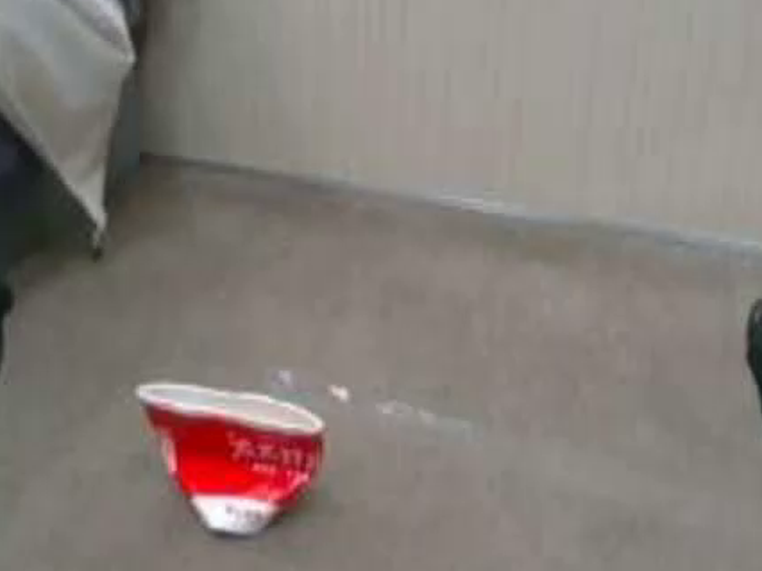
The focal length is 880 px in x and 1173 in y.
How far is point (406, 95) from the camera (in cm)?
118.5
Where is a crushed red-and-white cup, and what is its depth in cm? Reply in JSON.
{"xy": [242, 455], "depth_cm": 71.6}
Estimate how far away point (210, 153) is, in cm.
131.7
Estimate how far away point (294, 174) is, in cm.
128.0
